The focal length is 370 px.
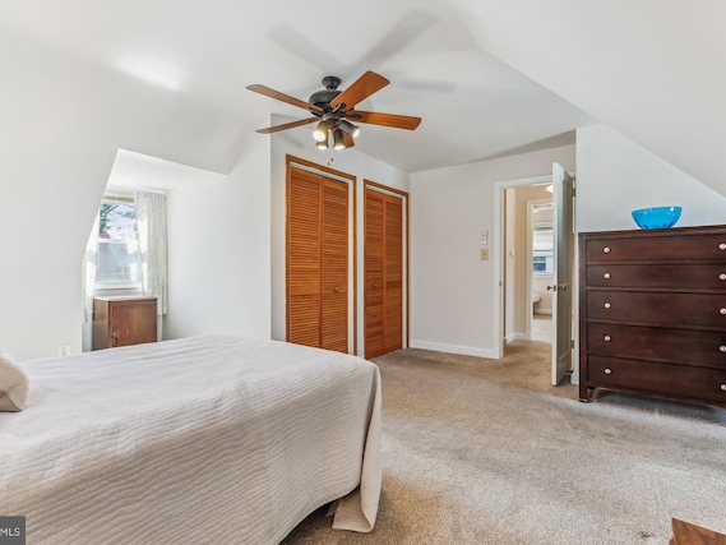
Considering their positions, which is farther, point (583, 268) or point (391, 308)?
point (391, 308)

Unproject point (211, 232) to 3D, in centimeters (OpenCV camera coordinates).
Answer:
(-159, -41, 380)

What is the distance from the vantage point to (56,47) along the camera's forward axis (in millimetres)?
2052

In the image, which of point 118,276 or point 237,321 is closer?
point 237,321

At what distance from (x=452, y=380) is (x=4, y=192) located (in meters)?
3.89

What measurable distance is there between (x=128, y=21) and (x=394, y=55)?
59.8 inches

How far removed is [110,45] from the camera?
2092 mm

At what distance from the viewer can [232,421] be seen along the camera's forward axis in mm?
1105

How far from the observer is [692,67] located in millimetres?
1255

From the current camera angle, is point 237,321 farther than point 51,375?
Yes

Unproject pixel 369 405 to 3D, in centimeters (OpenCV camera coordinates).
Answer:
(3, 61, 170)

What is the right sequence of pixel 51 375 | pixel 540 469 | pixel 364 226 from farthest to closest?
pixel 364 226, pixel 540 469, pixel 51 375

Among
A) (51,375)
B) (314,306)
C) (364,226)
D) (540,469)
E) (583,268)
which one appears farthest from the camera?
(364,226)

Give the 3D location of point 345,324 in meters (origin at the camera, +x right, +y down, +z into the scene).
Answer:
(-0.21, 0.60, 4.23)

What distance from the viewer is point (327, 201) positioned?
4.01 m

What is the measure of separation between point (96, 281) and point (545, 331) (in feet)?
22.1

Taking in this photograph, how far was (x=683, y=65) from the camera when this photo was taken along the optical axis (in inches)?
50.5

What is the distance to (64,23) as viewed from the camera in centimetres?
189

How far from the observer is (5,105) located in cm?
214

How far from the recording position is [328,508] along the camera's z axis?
1653 mm

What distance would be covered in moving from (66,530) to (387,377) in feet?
10.5

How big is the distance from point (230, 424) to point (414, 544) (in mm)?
911

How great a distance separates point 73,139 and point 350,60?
6.62ft
